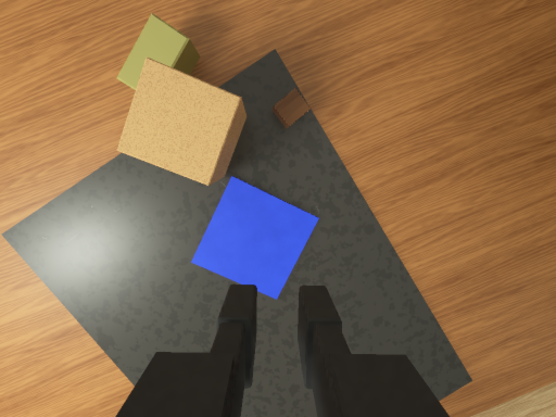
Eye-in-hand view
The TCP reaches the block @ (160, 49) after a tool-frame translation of three inches left, six inches up and five inches forward.
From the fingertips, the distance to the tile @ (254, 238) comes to seven inches.
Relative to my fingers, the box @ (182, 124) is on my left.
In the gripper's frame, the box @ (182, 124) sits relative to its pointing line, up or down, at three inches up.
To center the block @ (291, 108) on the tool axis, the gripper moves one inch right and four inches up.
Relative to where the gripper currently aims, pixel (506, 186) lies ten inches right and one inch up.
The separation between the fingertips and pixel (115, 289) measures ten inches.
